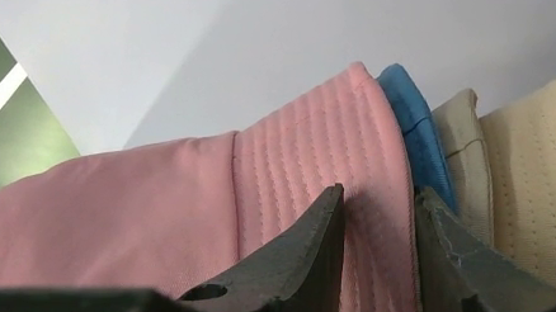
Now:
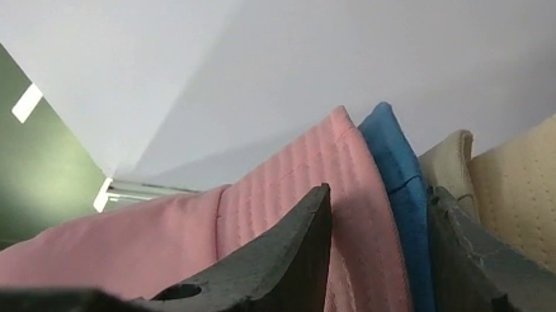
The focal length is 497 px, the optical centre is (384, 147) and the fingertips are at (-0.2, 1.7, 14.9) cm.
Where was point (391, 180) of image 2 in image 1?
[404, 123]
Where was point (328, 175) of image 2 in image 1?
[345, 121]
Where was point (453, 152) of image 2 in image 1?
[463, 105]
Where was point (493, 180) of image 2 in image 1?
[502, 139]
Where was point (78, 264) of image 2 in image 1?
[90, 199]
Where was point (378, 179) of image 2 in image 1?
[394, 124]
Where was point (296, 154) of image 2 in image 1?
[312, 101]
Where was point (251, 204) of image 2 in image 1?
[267, 147]
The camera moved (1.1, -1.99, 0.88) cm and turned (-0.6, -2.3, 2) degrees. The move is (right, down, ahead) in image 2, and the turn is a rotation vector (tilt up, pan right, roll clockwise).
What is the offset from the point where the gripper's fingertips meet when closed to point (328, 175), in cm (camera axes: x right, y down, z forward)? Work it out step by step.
Match in image 1: (345, 121)
Lens distortion: small
With the camera's turn undone = (345, 121) rotated by (0.6, 2.3, -2) degrees = (364, 117)
Parallax in y = 117 - 175 = -58 px
Pixels from centre = 117 - 147 = -30 px
Depth = (focal length · move down - pixels from centre · move ahead) / parallax = (497 · (-1.99) - (-30) · 0.88) / (-58) = (-989.03 - (-26.4)) / (-58) = -962.63 / (-58) = 16.6 cm
Right of the camera = (x - centre x) · depth / focal length = (328 - 384) · 16.6 / 497 = -1.9 cm
Down from the camera = (y - centre y) · depth / focal length = (175 - 147) · 16.6 / 497 = 0.9 cm
Offset = (right, down, depth) - fingertips = (-1.9, 0.9, 16.6) - (-0.2, 1.7, 14.9) = (-1.7, -0.8, 1.7) cm
Between the fingers? no
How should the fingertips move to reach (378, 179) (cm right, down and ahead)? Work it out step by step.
Match in image 1: (394, 124)
Lens distortion: small
With the camera's turn undone = (394, 124) rotated by (0.6, 2.3, -2) degrees = (413, 118)
Parallax in y = 118 - 179 = -61 px
Pixels from centre = 118 - 147 = -29 px
Depth = (focal length · move down - pixels from centre · move ahead) / parallax = (497 · (-1.99) - (-29) · 0.88) / (-61) = (-989.03 - (-25.52)) / (-61) = -963.51 / (-61) = 15.8 cm
Right of the camera = (x - centre x) · depth / focal length = (378 - 384) · 15.8 / 497 = -0.2 cm
Down from the camera = (y - centre y) · depth / focal length = (179 - 147) · 15.8 / 497 = 1.0 cm
Offset = (right, down, depth) - fingertips = (-0.2, 1.0, 15.8) - (-0.2, 1.7, 14.9) = (0.0, -0.7, 0.9) cm
Between the fingers? maybe
